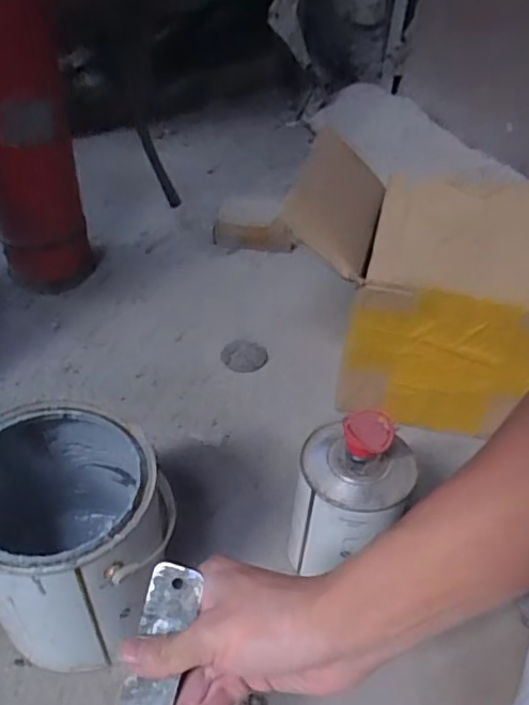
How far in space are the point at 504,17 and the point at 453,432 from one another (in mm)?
632

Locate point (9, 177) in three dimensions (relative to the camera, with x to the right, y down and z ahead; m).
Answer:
(-0.331, -0.223, 0.819)

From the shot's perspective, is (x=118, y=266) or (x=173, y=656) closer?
(x=173, y=656)

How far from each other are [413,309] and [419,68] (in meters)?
0.69

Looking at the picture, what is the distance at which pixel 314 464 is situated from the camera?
0.54 metres

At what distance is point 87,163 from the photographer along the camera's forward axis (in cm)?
113.8

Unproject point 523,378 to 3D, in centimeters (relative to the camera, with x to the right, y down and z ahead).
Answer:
(27.3, 3.2, 69.7)

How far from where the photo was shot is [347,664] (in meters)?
0.31

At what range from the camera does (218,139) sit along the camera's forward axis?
4.325ft

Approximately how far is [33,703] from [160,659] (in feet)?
0.91

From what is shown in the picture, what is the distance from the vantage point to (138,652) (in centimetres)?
32.5

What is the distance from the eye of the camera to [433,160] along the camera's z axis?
3.781 ft

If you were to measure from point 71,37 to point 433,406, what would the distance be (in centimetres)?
117.7

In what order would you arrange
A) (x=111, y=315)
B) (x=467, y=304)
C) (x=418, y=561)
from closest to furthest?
(x=418, y=561) < (x=467, y=304) < (x=111, y=315)

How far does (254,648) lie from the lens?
301mm

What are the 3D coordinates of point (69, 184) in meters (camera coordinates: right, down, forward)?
(-0.270, -0.228, 0.880)

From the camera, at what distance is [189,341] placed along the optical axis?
875 millimetres

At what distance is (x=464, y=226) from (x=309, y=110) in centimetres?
77.4

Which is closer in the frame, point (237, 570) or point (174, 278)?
point (237, 570)

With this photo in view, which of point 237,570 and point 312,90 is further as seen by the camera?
point 312,90

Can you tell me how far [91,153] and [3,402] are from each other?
1.803 ft

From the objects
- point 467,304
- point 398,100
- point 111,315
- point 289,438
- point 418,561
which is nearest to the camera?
point 418,561

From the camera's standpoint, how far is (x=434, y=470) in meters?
0.75
